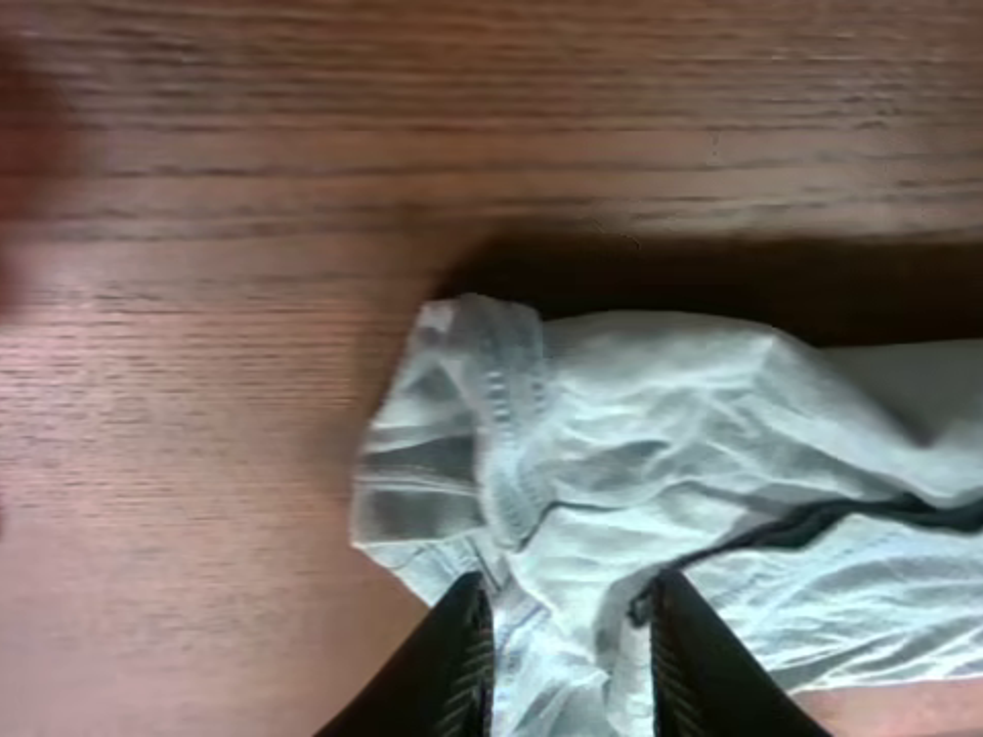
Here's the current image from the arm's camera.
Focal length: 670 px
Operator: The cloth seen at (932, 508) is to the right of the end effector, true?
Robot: Yes
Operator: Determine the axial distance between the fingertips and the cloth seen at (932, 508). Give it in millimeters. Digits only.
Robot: 54
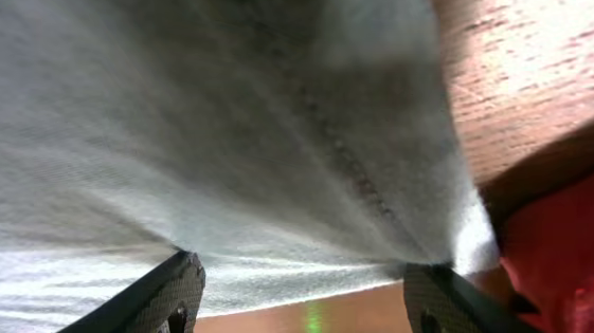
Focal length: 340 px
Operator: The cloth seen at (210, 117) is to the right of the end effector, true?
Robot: No
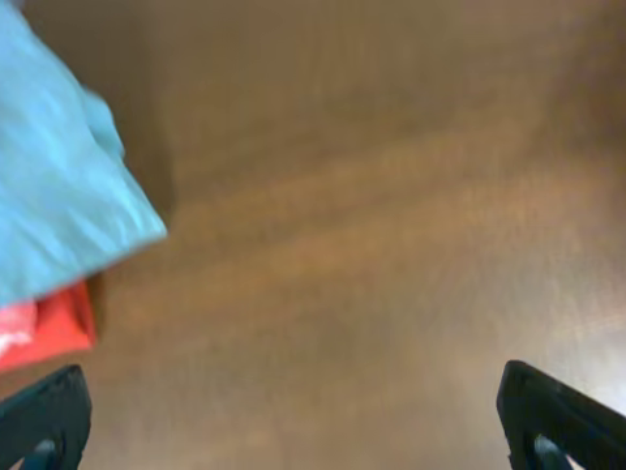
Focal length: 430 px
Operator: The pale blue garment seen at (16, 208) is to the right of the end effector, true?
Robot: No
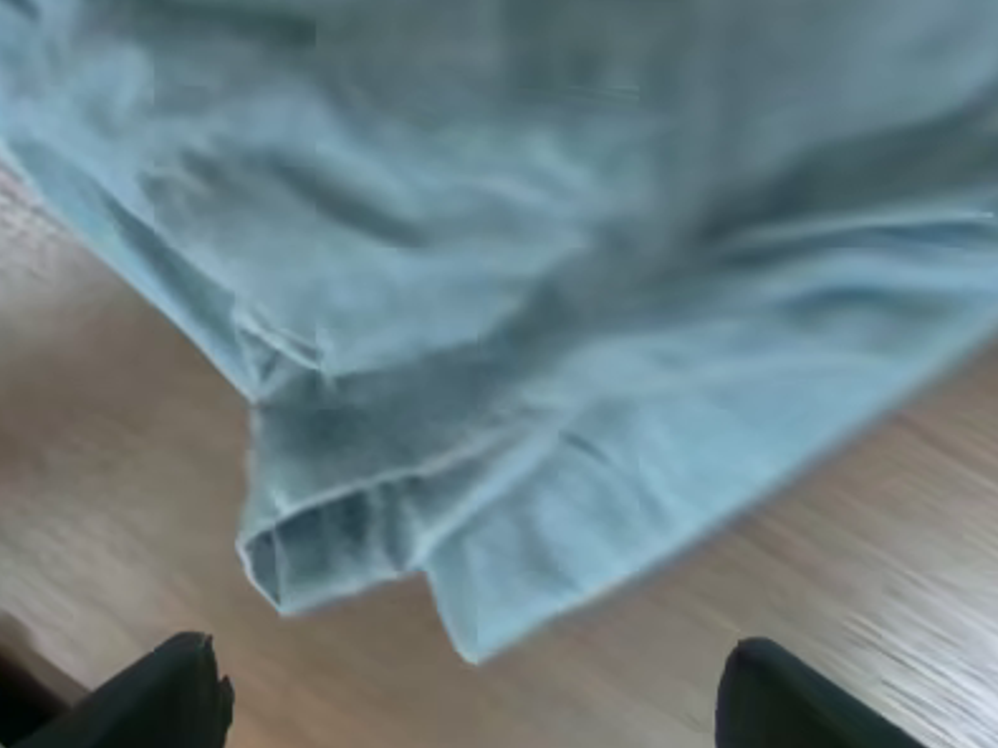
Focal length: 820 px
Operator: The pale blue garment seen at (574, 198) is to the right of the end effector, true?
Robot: Yes
